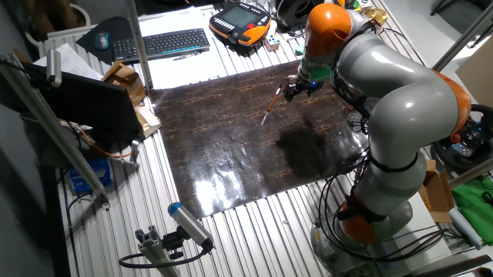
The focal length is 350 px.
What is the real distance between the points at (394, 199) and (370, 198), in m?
0.06
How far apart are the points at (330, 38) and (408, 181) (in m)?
0.43
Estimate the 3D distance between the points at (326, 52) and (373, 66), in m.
0.23
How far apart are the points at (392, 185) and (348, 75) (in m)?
0.29
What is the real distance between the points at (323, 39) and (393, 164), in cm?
40.3
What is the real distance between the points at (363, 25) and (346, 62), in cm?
19.5
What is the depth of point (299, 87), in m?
1.25
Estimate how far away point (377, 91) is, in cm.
84.9
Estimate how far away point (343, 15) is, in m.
0.96
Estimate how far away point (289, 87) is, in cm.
123.9
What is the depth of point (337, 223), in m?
1.00
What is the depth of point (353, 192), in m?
0.96
